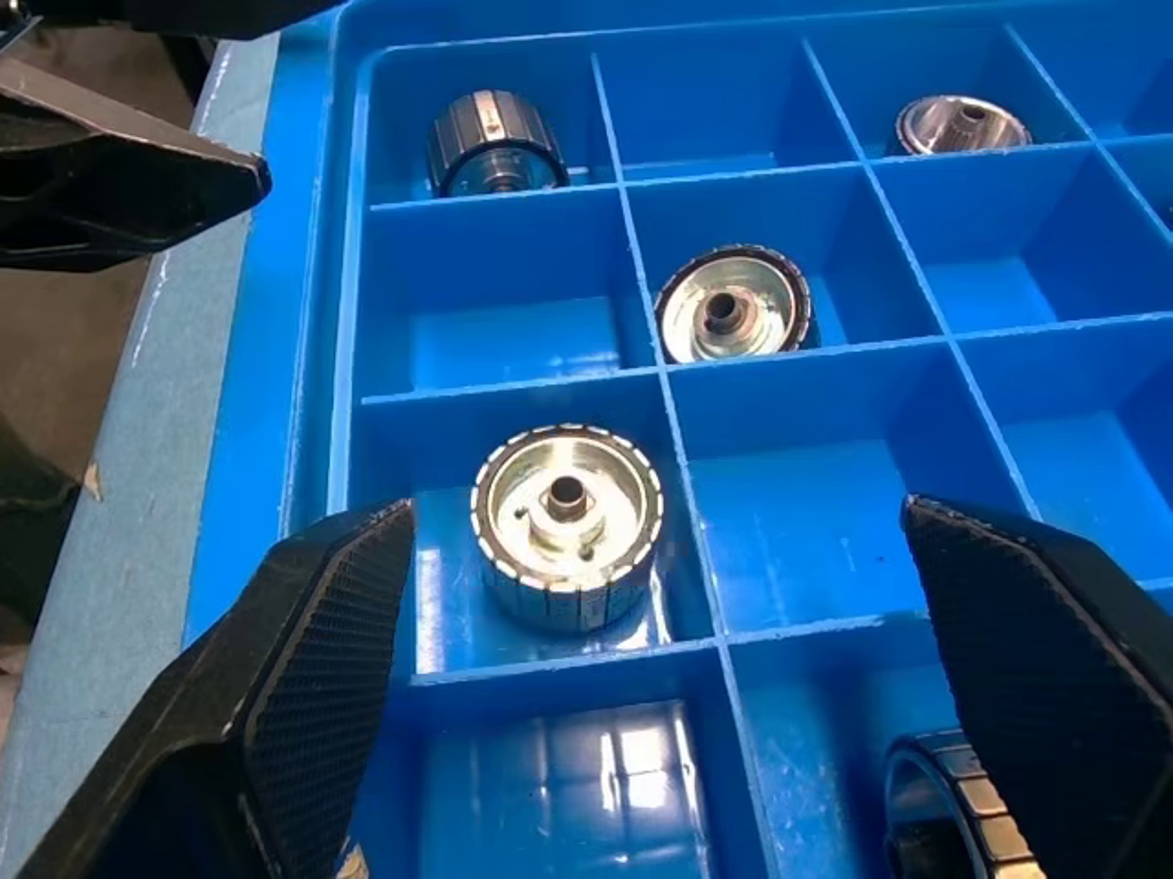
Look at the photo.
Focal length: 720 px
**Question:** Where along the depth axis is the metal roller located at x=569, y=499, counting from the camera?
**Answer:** 137 millimetres.

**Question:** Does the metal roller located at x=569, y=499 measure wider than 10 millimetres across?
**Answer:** Yes.

